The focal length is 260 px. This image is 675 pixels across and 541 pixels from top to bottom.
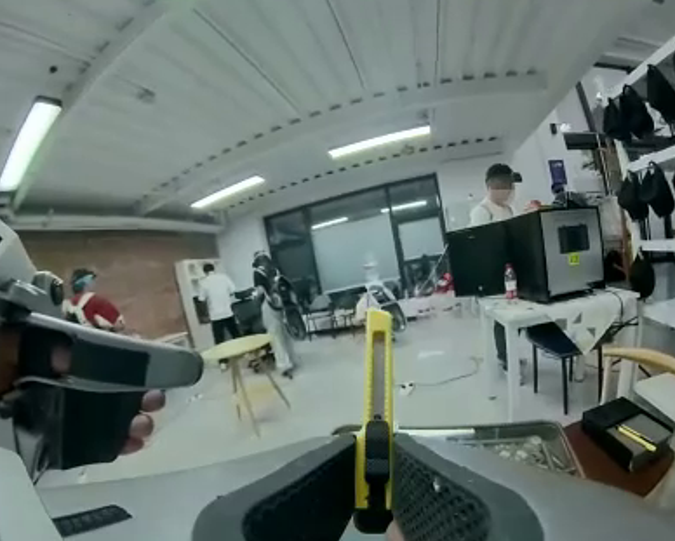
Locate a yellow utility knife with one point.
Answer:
(373,390)

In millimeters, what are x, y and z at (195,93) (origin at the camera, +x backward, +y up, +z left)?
(-2043, 1585, 1270)

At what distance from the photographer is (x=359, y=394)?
2.187 meters

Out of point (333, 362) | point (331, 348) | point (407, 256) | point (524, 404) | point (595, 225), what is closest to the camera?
point (595, 225)

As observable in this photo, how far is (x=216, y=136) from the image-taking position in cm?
282.1

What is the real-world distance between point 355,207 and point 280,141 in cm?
224.5

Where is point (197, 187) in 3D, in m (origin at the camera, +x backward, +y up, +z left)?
(-3.837, 1.305, 2.146)

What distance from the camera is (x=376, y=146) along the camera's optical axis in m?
3.948

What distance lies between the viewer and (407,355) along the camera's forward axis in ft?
9.277

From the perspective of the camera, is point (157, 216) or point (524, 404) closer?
point (524, 404)

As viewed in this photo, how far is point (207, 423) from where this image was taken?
215.3 cm

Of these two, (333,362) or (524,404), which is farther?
(333,362)

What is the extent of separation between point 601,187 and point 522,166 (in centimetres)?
171.2

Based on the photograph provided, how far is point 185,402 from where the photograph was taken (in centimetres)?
277.1

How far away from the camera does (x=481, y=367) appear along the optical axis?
2037 mm

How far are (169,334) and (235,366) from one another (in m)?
2.695

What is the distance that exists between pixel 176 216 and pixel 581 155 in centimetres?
756.5

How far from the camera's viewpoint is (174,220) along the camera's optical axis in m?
4.357
